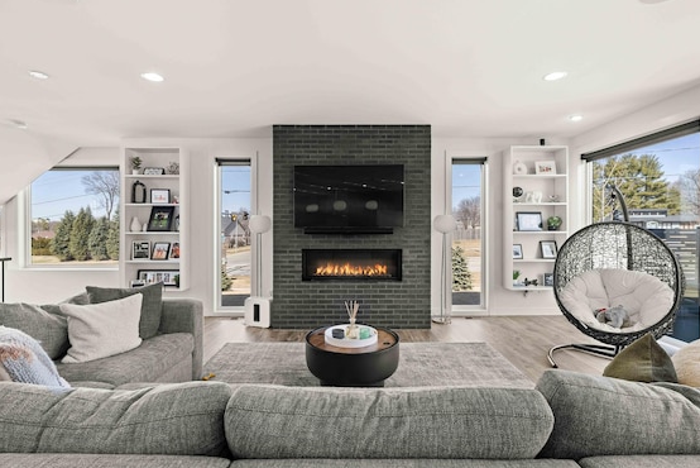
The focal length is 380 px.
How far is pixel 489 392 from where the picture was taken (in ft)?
3.03

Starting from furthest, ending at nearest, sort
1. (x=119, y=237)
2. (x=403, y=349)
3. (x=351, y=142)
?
(x=119, y=237), (x=351, y=142), (x=403, y=349)

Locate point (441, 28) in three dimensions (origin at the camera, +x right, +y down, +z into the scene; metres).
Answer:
(0.57, -1.28, 2.40)

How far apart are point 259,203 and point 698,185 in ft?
15.9

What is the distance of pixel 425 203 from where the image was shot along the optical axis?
15.5 ft

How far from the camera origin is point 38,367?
4.26ft

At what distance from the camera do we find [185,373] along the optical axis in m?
2.67

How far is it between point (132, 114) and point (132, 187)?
141cm

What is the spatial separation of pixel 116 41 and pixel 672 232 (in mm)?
5247

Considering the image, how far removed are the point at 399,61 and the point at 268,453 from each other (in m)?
2.75

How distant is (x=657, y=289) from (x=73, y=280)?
7068mm

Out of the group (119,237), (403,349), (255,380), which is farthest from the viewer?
(119,237)

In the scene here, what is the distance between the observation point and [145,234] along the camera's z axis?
524 cm

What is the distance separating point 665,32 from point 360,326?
2.86 m

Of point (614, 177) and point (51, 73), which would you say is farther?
point (614, 177)

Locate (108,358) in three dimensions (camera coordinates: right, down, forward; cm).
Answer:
(-140, 72, 219)

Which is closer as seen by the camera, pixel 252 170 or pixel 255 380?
pixel 255 380

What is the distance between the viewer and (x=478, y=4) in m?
2.16

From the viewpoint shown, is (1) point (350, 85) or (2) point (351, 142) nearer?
(1) point (350, 85)

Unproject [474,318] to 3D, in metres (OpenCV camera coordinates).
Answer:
(1.71, 1.16, 5.20)

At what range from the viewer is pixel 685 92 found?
353 cm

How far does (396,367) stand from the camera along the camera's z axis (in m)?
2.74

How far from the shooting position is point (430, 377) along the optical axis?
308cm
